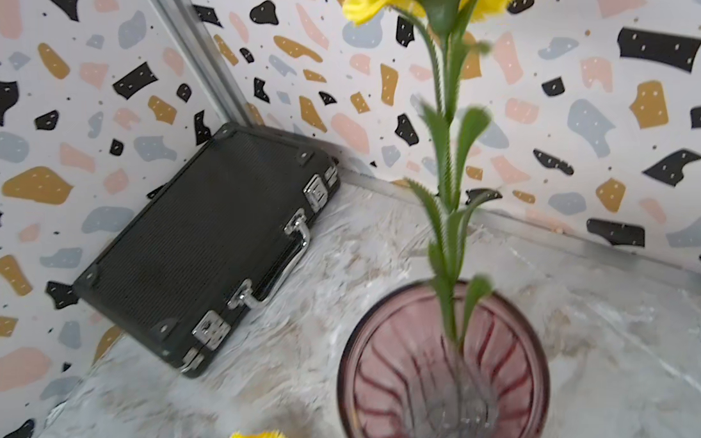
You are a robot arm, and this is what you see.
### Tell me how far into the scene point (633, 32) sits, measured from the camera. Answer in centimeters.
approximately 30.7 cm

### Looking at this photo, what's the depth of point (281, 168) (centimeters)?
approximately 56.6 cm

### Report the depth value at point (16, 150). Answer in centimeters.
approximately 49.8 cm

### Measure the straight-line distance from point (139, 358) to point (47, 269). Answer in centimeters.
approximately 14.8 cm

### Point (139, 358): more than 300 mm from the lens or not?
yes

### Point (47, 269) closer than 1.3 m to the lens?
yes

